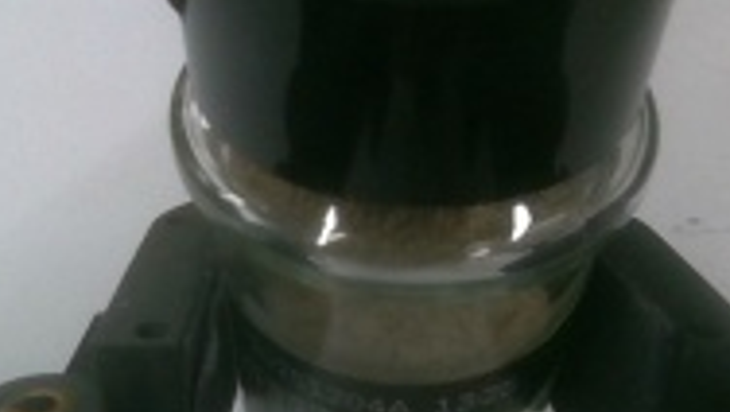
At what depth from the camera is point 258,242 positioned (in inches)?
2.40

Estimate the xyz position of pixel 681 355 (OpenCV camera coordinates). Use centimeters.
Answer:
(2.5, 1.2, 6.8)

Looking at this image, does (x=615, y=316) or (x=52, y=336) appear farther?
(x=52, y=336)

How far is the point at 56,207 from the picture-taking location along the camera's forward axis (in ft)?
0.579

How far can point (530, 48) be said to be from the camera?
0.049 metres

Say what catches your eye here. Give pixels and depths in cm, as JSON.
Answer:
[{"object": "small spice jar", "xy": [401, 332], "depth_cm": 6.3}]

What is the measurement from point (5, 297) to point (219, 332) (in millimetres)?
95

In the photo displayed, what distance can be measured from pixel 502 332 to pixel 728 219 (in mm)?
128

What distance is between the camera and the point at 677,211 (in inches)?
7.00

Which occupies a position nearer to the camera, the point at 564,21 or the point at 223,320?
the point at 564,21

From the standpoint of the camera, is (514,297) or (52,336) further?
(52,336)

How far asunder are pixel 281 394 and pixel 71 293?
9.5cm

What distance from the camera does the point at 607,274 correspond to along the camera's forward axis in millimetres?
79

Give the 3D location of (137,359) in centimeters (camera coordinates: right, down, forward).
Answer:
(-1.9, 1.3, 6.9)

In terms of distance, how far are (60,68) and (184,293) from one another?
0.511 feet

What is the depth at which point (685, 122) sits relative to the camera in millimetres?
200

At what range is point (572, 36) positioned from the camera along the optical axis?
0.162ft

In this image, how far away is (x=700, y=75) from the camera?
21.4cm
